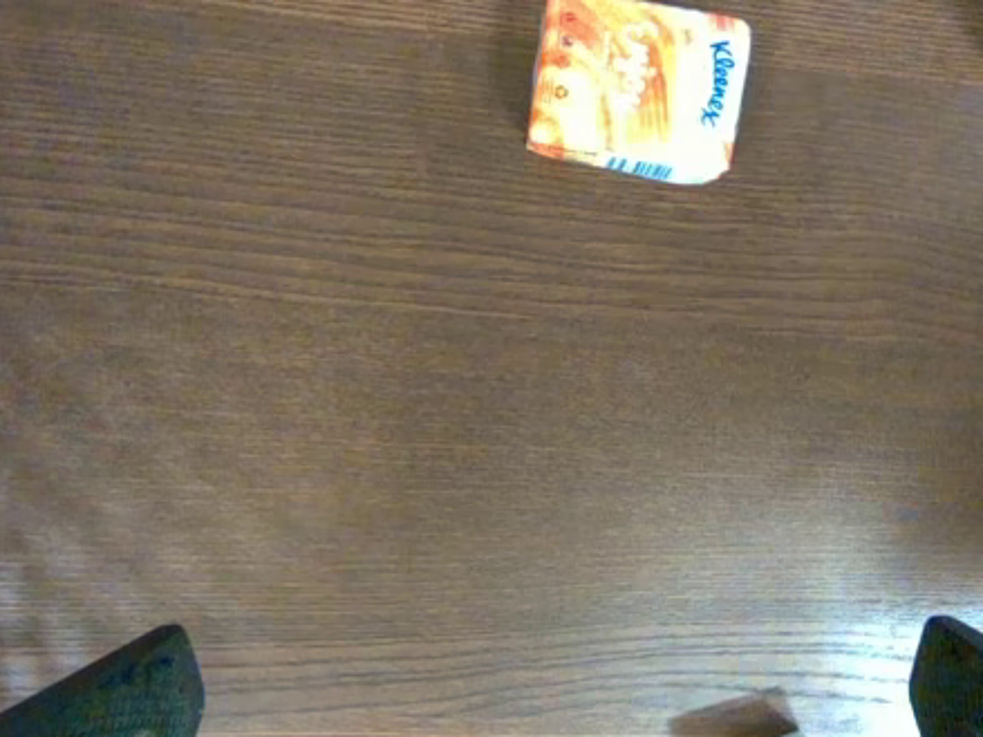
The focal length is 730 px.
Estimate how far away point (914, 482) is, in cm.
31.9
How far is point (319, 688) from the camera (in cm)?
29.8
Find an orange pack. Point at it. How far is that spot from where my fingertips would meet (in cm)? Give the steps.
Where the fingertips would meet: pixel (553, 662), depth ≈ 9.5 cm
Orange pack: pixel (641, 66), depth ≈ 25.4 cm
Forward = object depth - fingertip depth = 25.4 - 9.5 = 15.9 cm
Right of the fingertips ≈ 2.9 cm
Down from the fingertips ≈ -15.3 cm
Total distance = √(forward² + right² + down²) = √(15.9² + 2.9² + (-15.3)²) = 22.3 cm
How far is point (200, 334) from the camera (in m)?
0.275
